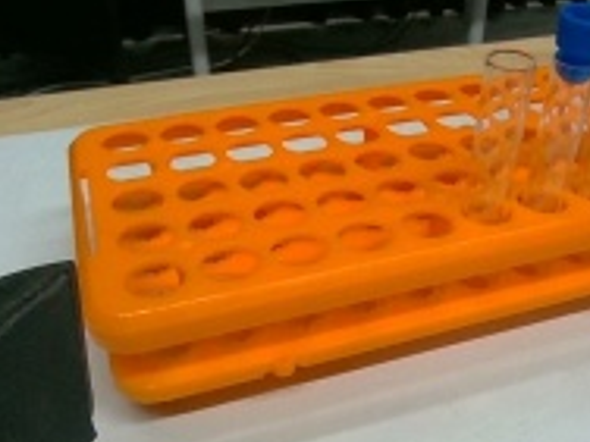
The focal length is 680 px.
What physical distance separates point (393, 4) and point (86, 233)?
2222 millimetres

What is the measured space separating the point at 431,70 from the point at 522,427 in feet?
1.132

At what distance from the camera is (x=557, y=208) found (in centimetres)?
23.3

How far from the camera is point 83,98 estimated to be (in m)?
0.474

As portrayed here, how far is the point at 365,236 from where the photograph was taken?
0.227 meters

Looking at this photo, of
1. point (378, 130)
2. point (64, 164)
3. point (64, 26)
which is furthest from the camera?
point (64, 26)

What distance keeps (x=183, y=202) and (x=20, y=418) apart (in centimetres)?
17.2

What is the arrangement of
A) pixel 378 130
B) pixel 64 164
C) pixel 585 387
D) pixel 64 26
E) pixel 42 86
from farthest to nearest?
1. pixel 42 86
2. pixel 64 26
3. pixel 64 164
4. pixel 378 130
5. pixel 585 387

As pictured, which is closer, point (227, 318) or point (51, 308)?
point (51, 308)

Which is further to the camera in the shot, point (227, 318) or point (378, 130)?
point (378, 130)

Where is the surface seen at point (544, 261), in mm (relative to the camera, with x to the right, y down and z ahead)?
(92, 15, 243)

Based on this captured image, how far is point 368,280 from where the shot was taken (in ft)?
0.694

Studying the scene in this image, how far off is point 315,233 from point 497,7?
237.8 centimetres

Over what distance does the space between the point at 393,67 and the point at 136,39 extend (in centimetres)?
185.0

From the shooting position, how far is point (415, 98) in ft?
1.010

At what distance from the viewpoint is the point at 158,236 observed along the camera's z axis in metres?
0.233

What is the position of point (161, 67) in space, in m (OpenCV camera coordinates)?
(-0.380, -0.442, 2.052)

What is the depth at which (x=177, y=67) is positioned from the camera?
2049mm

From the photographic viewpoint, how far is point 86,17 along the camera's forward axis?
5.382 ft

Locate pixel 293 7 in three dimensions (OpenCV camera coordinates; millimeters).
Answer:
(2, -678, 2232)

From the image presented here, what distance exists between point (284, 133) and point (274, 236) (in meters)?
0.072

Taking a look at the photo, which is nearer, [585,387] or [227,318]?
[227,318]

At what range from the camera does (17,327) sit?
7.6 centimetres
